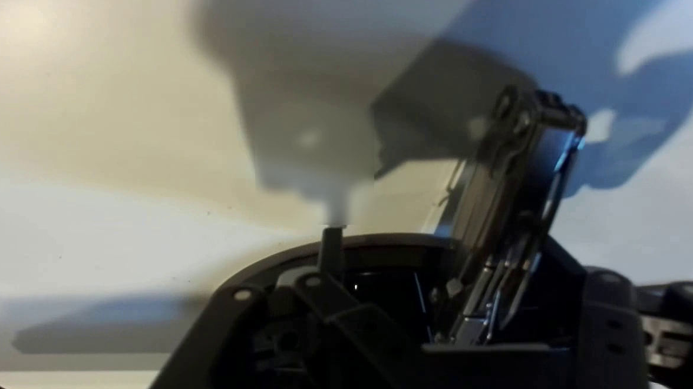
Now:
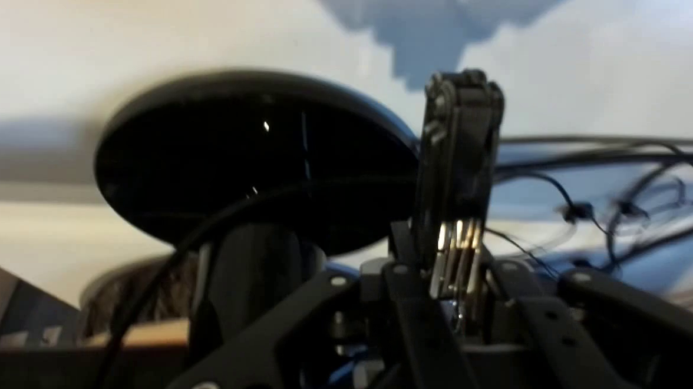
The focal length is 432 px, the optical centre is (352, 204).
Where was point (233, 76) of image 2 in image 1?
[361, 248]
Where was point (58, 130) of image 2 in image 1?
[162, 306]
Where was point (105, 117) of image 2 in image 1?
[213, 291]
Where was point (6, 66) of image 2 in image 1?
[117, 254]
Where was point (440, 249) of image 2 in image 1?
moved
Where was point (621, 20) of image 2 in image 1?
out of view
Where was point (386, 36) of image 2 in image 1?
hidden
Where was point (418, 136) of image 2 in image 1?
hidden
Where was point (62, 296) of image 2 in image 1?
out of view
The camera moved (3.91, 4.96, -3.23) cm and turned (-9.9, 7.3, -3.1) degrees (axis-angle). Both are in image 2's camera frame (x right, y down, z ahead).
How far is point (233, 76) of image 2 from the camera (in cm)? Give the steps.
Same point in image 1: (361, 248)
Lens distortion: small
Corrected for the turn = (361, 248) rotated by (9.9, -7.3, 3.1) degrees = (305, 172)
Shift in y = 172 - 76 = 96 px
Pixels from centre = 172 - 204 = -32 px
Depth = (focal length · move down - pixels from centre · move ahead) / shift = (432 · 4.96 - (-32) · (-3.23)) / 96 = (2142.72 - 103.36) / 96 = 2039.36 / 96 = 21.2 cm
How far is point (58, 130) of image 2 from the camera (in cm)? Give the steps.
Same point in image 1: (162, 306)
Lens distortion: small
Corrected for the turn = (162, 306) rotated by (9.9, -7.3, 3.1) degrees = (94, 221)
Shift in y = 221 - 130 = 91 px
Pixels from centre = 221 - 204 = 17 px
Depth = (focal length · move down - pixels from centre · move ahead) / shift = (432 · 4.96 - 17 · (-3.23)) / 91 = (2142.72 - (-54.91)) / 91 = 2197.63 / 91 = 24.1 cm
